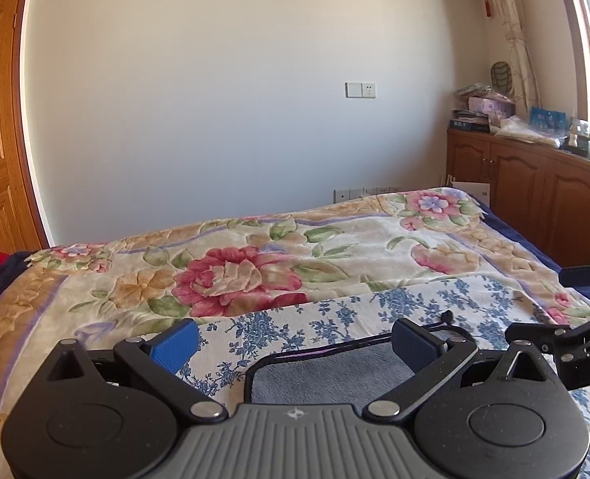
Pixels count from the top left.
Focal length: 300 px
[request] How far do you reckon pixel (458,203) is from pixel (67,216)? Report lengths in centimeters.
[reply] 196.1 cm
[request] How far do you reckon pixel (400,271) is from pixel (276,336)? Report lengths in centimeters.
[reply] 29.8 cm
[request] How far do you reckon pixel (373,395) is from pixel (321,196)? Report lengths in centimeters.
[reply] 144.1 cm
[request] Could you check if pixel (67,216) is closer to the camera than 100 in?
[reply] Yes
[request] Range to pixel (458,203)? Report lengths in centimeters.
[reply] 87.1 cm
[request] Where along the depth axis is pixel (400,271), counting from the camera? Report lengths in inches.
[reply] 22.7 in
